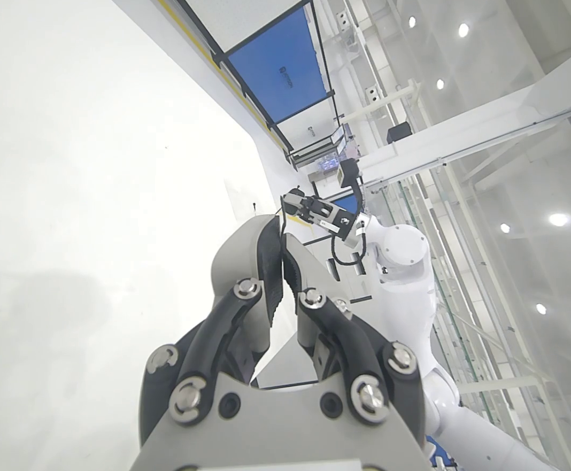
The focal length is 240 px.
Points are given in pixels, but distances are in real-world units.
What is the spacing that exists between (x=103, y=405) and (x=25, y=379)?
0.06m

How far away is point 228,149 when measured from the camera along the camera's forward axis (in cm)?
53.9

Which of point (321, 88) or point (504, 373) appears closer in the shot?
point (321, 88)

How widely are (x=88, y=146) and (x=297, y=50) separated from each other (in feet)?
7.63

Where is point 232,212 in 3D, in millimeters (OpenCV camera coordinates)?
(-108, -48, 478)

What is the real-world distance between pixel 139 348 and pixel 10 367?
0.296 ft

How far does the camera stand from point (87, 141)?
223mm

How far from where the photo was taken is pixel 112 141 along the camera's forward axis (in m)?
0.25

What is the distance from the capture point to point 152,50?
36.2 centimetres

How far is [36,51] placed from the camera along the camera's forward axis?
0.20 metres

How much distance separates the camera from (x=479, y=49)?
2721 millimetres

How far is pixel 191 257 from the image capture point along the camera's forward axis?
324 millimetres

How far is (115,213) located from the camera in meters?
0.23

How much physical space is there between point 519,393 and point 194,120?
5.99 metres

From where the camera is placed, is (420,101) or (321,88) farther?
(420,101)

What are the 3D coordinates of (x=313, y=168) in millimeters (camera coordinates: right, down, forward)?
(458, -1142, 3934)
